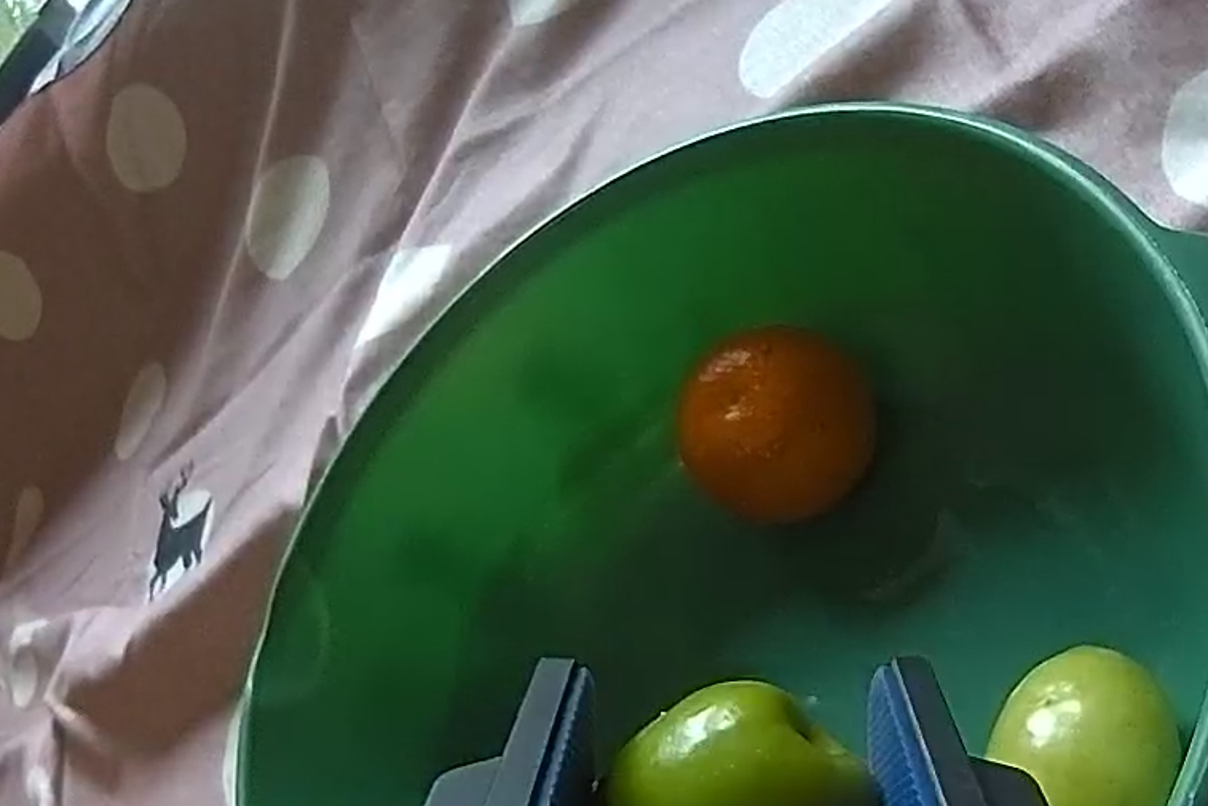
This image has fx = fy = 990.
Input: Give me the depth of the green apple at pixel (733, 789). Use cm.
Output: 10.0 cm.
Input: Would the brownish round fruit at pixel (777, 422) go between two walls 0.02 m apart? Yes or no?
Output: No.
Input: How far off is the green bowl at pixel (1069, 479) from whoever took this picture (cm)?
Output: 19.2 cm.
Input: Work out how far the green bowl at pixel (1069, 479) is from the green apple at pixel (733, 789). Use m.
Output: 0.118 m.
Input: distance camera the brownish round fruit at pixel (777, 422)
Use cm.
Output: 21.2 cm.
